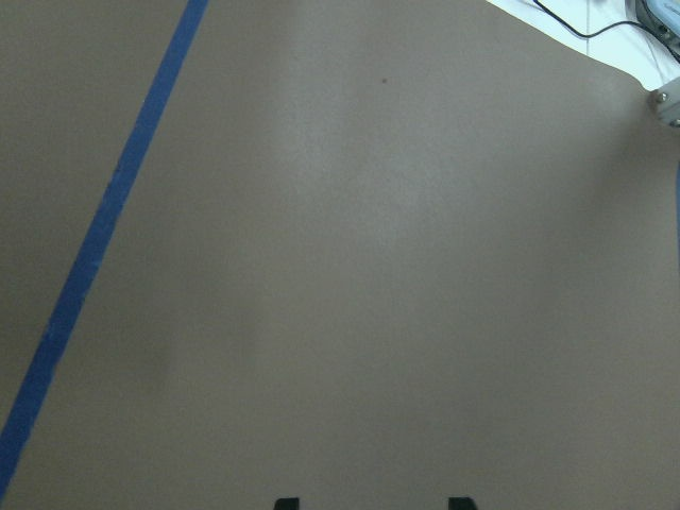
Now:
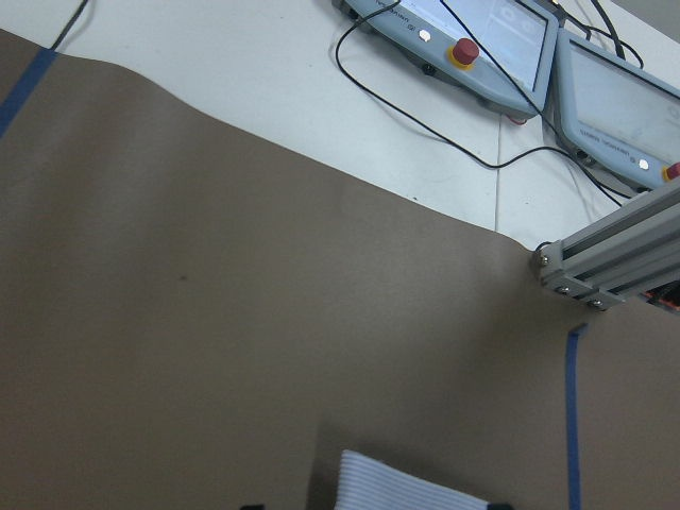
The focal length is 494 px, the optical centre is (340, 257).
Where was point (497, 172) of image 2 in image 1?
[587, 41]
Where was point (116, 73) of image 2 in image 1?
out of view
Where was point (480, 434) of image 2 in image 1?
[615, 230]
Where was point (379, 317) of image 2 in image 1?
[533, 130]
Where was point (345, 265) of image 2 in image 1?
[503, 84]
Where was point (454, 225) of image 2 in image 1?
[584, 61]
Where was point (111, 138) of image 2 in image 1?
out of view
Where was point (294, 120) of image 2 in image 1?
out of view
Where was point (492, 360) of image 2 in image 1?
[621, 176]
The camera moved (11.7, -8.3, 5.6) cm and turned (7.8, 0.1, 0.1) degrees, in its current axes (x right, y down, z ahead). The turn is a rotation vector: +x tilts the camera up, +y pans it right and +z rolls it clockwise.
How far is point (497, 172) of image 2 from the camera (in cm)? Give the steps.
Same point in image 1: (587, 41)
Lens distortion: small
Without the rotation = (587, 41) rotated by (-7.8, -0.1, -0.1) degrees = (574, 117)
Parallax in x = 574 - 497 = 77 px
Pixels from centre = 574 - 340 = 234 px
Depth = (focal length * move right - pixels from centre * move ahead) / parallax = (494 * 11.7 - 234 * 5.6) / 77 = (5779.8 - 1310.4) / 77 = 4469.4 / 77 = 58.0 cm
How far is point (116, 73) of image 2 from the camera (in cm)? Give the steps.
Same point in image 1: out of view, so can't triangulate
Estimated depth ~ 31.3 cm
